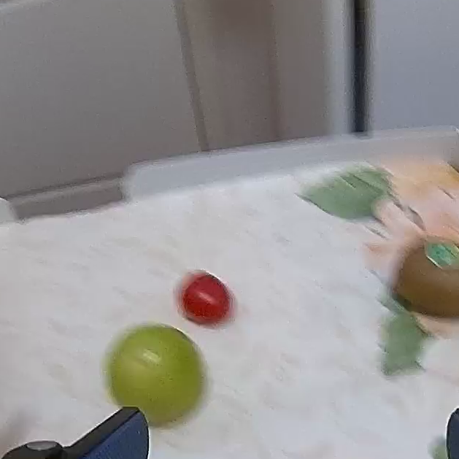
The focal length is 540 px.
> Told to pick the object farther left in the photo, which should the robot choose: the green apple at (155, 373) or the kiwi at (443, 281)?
the green apple
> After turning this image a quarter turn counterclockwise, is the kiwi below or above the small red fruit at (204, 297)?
above
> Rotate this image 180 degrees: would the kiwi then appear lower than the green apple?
yes
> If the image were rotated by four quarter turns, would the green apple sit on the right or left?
left
